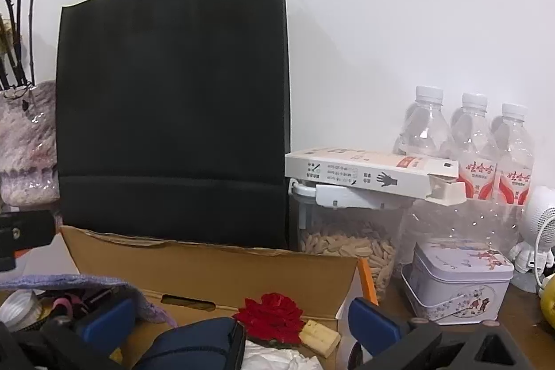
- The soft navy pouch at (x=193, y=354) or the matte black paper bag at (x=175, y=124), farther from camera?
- It would be the matte black paper bag.
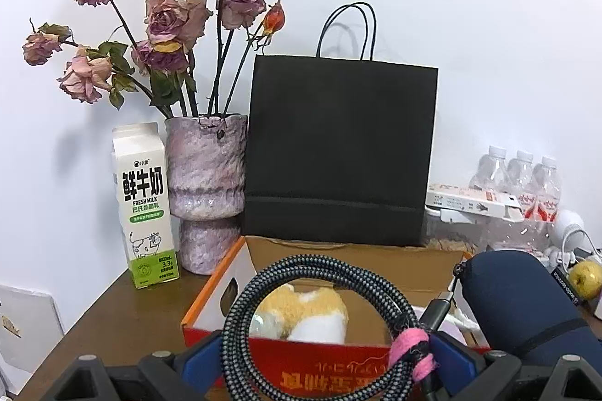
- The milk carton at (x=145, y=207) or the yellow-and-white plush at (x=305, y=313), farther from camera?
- It would be the milk carton.
